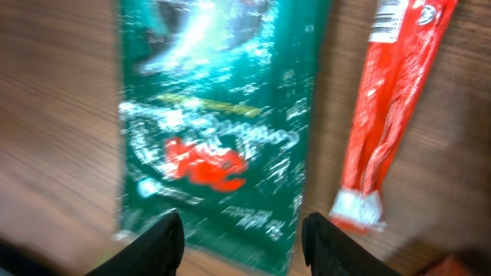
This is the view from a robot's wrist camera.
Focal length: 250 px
How far left/right must the TCP travel to sit in line with the green pack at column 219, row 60 in centimetres? 1.5 left
Would the green pack remain out ahead of the end effector after it moves 10 cm forward? no
In the wrist camera, up or down from the end effector centerline, how far is the green pack in centimetres? 5.0 up
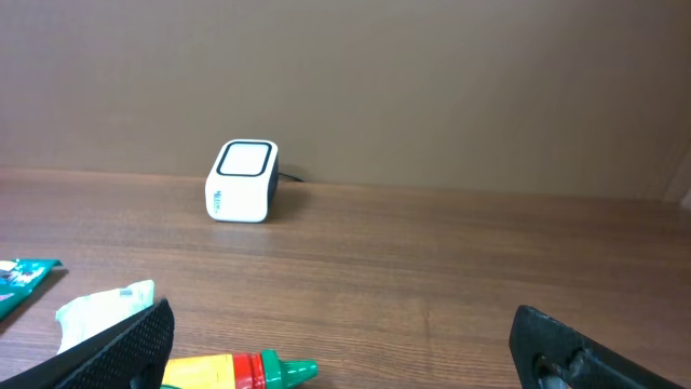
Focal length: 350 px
How far left/right must the TCP travel to sit in line with the glossy green glove packet in centimetres? 34.1 left
Would the glossy green glove packet remain out ahead of the end effector after it moves 40 cm forward? no
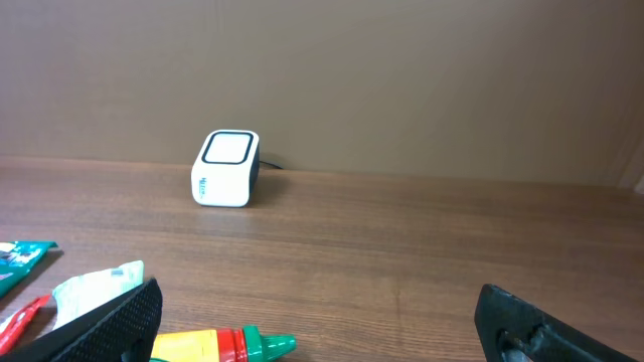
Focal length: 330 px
How far left/right must the TCP travel to sit in line with the green pack in centimetres? 34.2 left
Would the green pack remain out ahead of the end effector after it moves 10 cm forward? yes
